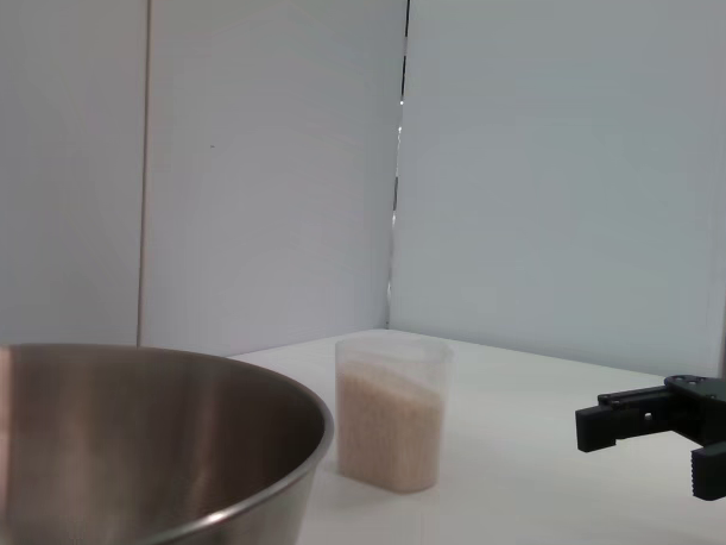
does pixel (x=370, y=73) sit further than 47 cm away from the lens Yes.
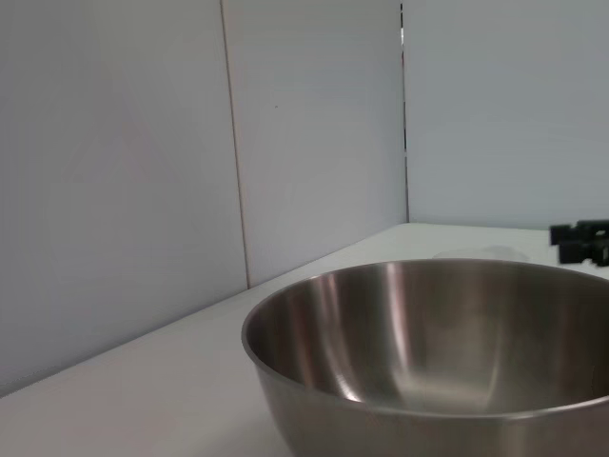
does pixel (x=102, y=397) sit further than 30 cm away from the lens Yes.
